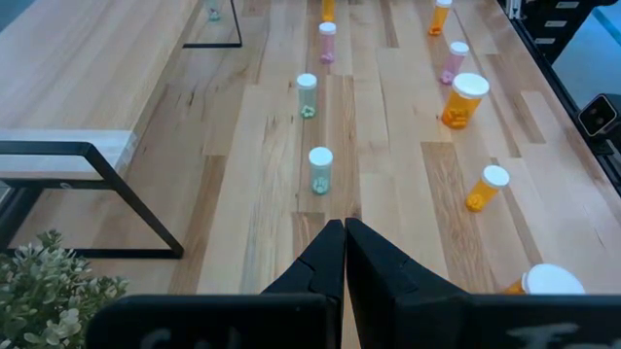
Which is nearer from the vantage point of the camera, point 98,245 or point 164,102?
point 98,245

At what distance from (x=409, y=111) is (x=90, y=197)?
0.450 m

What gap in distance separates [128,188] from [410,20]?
600 mm

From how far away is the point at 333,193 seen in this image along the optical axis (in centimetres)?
39.2

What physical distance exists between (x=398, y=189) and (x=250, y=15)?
483 mm

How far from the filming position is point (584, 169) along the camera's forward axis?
0.408 m

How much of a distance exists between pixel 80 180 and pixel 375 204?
293 mm

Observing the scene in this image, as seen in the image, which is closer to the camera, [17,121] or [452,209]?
[17,121]

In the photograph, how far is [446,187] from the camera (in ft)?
1.298

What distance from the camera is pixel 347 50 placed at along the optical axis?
569 mm

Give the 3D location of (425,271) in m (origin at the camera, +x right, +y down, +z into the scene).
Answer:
(0.025, 0.021, 0.067)

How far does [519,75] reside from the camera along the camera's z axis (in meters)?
0.524

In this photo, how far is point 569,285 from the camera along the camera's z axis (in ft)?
0.849

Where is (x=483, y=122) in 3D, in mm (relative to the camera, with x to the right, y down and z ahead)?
(255, -76, 460)

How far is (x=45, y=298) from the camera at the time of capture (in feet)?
0.549

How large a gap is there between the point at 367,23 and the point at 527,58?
0.966 feet

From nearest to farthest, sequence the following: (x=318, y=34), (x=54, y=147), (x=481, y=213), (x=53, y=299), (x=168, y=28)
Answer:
(x=53, y=299)
(x=54, y=147)
(x=168, y=28)
(x=481, y=213)
(x=318, y=34)

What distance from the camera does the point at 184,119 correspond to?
47.2 cm

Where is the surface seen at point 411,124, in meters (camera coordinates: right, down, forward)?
(0.147, -0.072, 0.459)

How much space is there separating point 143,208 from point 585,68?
253.4cm

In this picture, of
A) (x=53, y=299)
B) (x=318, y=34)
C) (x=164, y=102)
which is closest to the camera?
(x=53, y=299)

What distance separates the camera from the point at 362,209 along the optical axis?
379 mm

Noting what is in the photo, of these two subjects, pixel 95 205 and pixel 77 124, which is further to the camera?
pixel 95 205
